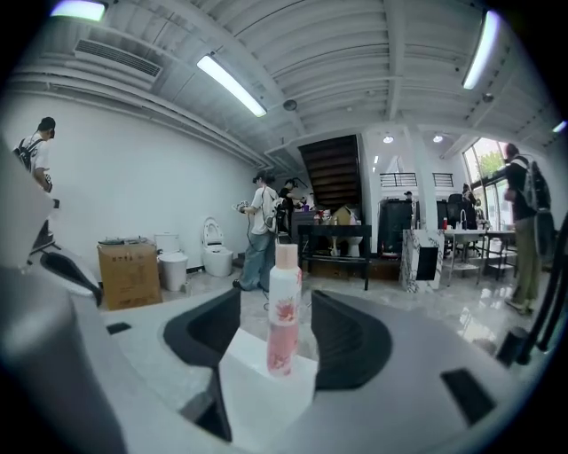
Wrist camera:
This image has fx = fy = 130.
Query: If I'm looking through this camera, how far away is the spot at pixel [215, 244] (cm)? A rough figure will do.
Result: I'd say 240 centimeters.
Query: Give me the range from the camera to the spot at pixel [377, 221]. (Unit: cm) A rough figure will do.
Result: 215 centimeters from the camera.
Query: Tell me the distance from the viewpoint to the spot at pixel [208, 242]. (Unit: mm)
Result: Around 2264 millimeters.
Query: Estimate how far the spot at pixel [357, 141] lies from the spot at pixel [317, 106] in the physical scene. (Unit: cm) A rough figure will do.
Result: Roughly 135 centimeters in a straight line.
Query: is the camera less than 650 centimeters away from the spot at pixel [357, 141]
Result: Yes.
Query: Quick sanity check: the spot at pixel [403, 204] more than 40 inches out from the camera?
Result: Yes.
